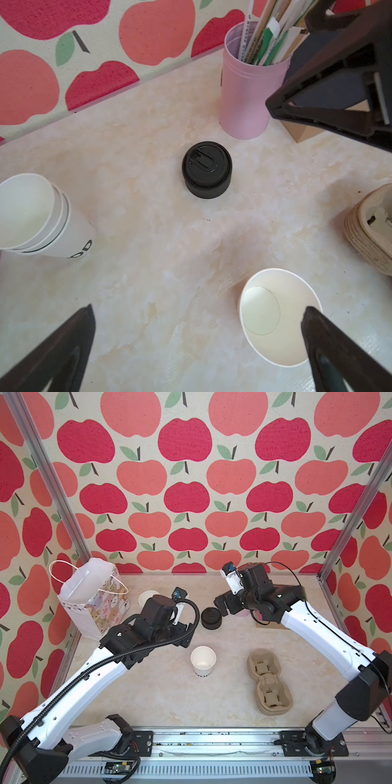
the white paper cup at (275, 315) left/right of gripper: Right.
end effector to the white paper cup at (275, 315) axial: 15.3cm.
